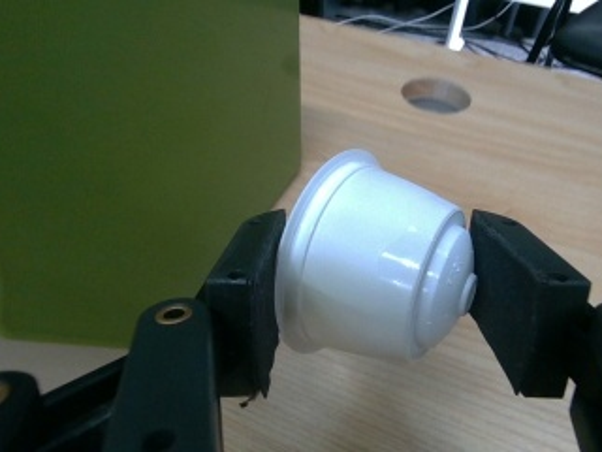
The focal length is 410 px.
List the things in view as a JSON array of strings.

["white capsule", "black gripper jaws", "green box-like object", "wooden tabletop", "round hole in the tabletop", "cables"]

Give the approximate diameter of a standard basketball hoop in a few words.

About 46 cm (18 inches)

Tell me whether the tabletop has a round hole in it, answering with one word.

Yes

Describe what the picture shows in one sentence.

A black gripper holds a white capsule above a light wooden table, next to a large green box-like object.

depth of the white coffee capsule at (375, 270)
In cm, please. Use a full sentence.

The white coffee capsule at (375, 270) is at a depth of 8.3 cm.

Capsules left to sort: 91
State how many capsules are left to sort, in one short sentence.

There are 91 capsules left to sort.

